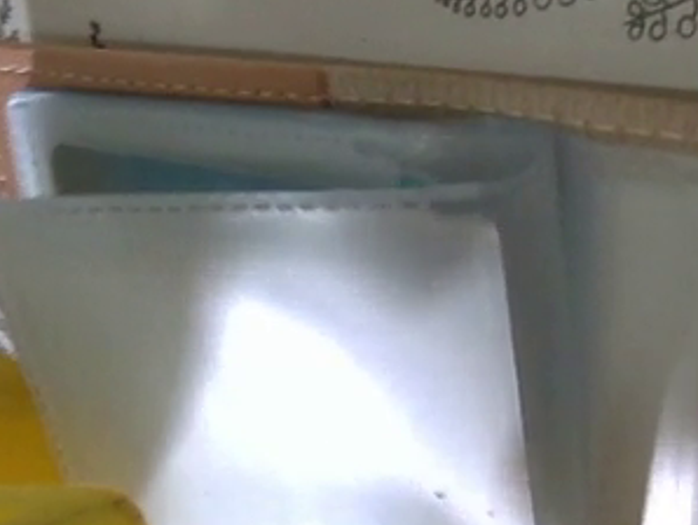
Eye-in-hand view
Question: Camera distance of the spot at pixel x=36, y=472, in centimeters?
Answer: About 10.4 cm.

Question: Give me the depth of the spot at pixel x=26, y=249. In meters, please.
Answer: Depth: 0.096 m.

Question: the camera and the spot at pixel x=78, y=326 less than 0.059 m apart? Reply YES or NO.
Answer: NO

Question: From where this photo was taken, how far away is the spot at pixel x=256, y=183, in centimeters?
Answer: Depth: 9.6 cm.

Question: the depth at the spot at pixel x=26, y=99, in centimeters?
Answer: Somewhere near 11.8 cm.

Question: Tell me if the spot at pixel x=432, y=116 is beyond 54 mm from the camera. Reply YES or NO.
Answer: YES

